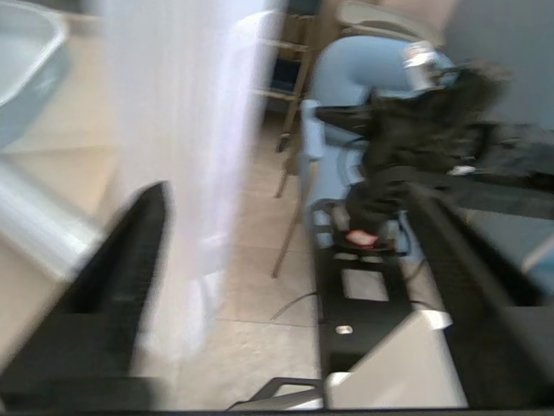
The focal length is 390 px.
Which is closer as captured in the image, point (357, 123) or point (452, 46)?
point (357, 123)

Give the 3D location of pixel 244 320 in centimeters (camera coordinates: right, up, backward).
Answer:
(-11.6, -39.5, -134.8)

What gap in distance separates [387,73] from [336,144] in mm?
292

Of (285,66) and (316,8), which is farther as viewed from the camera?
(285,66)

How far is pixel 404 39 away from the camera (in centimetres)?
156.5

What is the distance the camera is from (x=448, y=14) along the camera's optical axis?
5.627ft

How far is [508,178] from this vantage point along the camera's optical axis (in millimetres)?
551

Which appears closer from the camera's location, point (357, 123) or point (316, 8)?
point (357, 123)

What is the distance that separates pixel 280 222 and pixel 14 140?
49.31 inches

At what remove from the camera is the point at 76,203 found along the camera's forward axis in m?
0.462

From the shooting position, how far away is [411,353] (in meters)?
0.311

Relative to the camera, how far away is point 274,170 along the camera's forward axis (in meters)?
1.890

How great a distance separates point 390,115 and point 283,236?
1194mm

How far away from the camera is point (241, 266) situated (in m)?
1.485

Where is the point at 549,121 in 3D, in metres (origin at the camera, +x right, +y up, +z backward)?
(0.805, 0.255, -1.176)

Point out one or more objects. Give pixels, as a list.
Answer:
- door (187,109)

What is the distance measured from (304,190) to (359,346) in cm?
71.9

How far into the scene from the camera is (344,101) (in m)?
1.337
